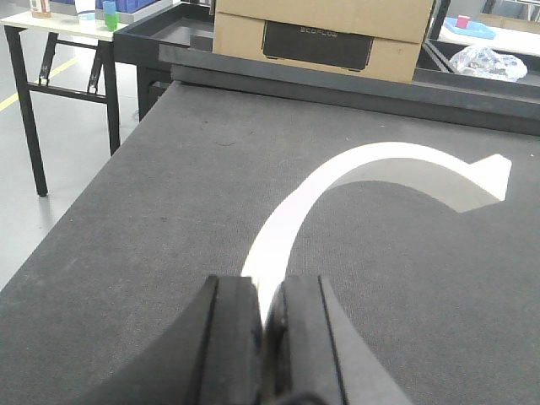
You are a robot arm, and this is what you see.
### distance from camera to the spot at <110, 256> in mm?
About 503 mm

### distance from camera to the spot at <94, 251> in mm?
About 508 mm

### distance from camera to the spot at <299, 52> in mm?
About 954 mm

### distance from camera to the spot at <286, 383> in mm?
About 74 mm

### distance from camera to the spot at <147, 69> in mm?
About 1467 mm

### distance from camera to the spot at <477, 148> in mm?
About 884 mm

